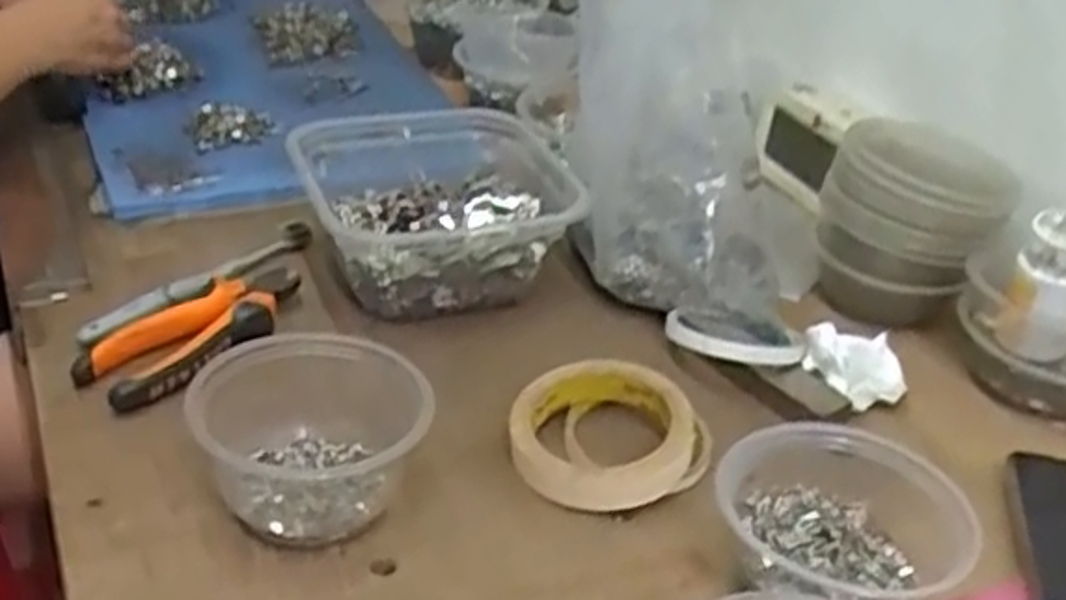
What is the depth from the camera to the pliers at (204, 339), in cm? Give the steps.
Edges: (78, 388), (297, 273)
Physical span parallel to the image plane ≈ 14.7 cm
Span in the image = √((297 − 78)² + (388 − 273)²) = 247 px
Focal length ≈ 1110 px
Distance from the camera = focal length × physical span / span in the image = 1110 × 14.7 / 247 = 66.1 cm
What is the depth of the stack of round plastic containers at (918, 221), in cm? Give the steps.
Edges: (902, 120), (902, 326)
Physical span parallel to the image plane ≈ 13.9 cm
Span in the image = 326 − 120 = 206 px
Distance from the camera = focal length × physical span / span in the image = 1110 × 13.9 / 206 = 74.9 cm
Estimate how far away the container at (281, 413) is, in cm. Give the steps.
Edges: (183, 413), (435, 413)
Physical span parallel to the image plane ≈ 12.8 cm
Span in the image = 435 − 183 = 252 px
Distance from the camera = focal length × physical span / span in the image = 1110 × 12.8 / 252 = 56.4 cm
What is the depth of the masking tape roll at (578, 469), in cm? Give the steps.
Edges: (508, 435), (710, 435)
Physical span parallel to the image plane ≈ 11.0 cm
Span in the image = 710 − 508 = 202 px
Distance from the camera = focal length × physical span / span in the image = 1110 × 11.0 / 202 = 60.4 cm
